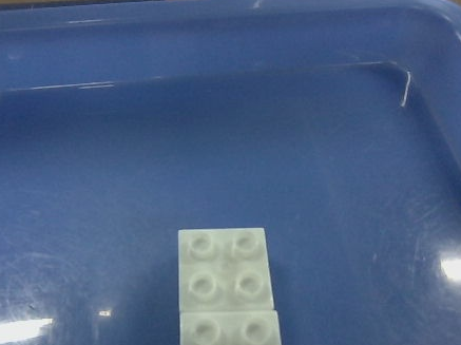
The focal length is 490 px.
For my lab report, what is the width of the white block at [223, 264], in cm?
Approximately 3.1 cm.
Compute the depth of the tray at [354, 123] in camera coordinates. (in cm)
Somewhere near 23.9 cm.
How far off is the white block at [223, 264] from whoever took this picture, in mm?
173 mm, roughly.
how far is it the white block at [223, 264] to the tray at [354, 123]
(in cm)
approx 11.3 cm
